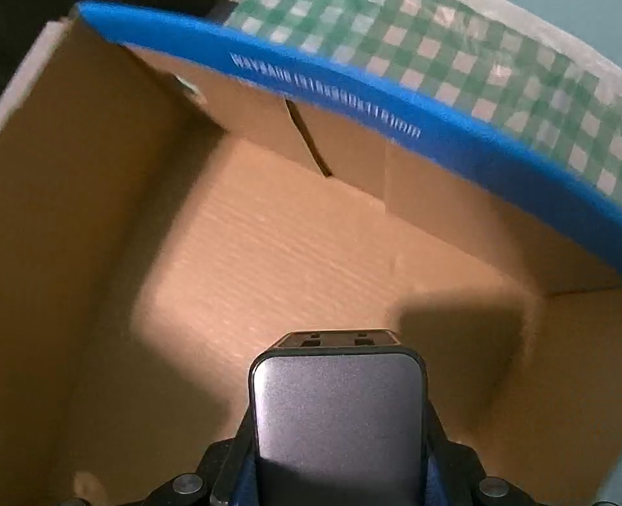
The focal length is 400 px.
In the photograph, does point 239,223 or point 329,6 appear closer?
point 239,223

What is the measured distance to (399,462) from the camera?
0.083 metres

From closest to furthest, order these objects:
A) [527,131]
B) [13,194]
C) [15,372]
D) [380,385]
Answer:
[380,385] < [13,194] < [15,372] < [527,131]

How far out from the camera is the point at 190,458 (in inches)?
7.83

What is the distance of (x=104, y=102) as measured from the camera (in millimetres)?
157

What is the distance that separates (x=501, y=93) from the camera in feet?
1.726

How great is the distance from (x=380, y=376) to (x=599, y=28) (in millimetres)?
642

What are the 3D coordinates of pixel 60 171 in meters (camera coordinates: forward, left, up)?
(0.154, 0.114, 0.041)

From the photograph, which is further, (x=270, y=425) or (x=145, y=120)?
(x=145, y=120)

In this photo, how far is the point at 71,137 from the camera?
0.151 m

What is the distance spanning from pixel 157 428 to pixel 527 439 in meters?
0.194

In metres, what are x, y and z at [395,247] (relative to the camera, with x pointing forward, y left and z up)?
(0.194, -0.041, 0.003)

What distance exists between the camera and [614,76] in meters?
0.458

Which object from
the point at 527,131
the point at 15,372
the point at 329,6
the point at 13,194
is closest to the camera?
the point at 13,194

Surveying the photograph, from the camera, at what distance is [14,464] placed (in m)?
0.174

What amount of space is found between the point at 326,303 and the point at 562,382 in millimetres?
116

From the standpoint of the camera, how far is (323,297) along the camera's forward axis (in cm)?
19.7

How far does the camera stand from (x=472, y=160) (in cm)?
9.6

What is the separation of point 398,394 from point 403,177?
82 millimetres

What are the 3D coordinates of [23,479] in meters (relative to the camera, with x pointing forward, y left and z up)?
(0.184, 0.199, -0.140)

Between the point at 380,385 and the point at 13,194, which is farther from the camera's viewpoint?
the point at 13,194

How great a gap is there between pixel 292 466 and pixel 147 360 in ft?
0.509

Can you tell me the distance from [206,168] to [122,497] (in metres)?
0.214
